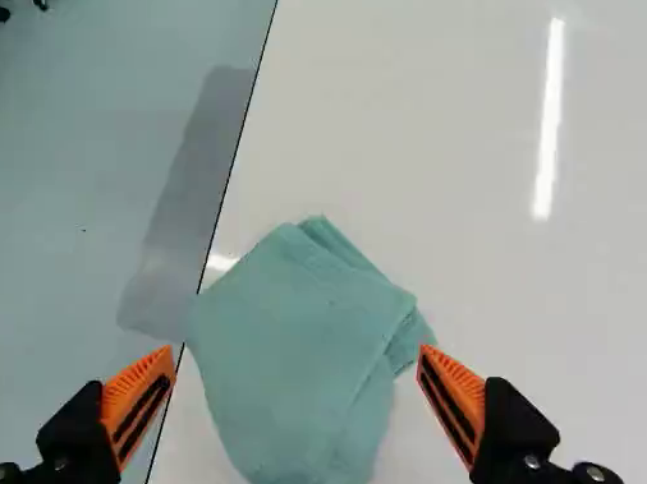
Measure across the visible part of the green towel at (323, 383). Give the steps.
Real size ≈ 17.9 cm
Opposite edges: (226, 275), (377, 443)
Apparent size = √((377 - 226)² + (443 - 275)²) = 226 px
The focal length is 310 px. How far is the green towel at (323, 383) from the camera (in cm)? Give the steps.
Depth = focal length × real size / apparent size = 310 × 17.9 / 226 = 24.6 cm
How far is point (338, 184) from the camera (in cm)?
30.3
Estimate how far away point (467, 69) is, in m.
0.318
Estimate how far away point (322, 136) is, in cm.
31.4
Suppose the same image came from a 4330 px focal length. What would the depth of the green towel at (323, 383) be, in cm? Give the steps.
Depth = focal length × real size / apparent size = 4330 × 17.9 / 226 = 343.0 cm
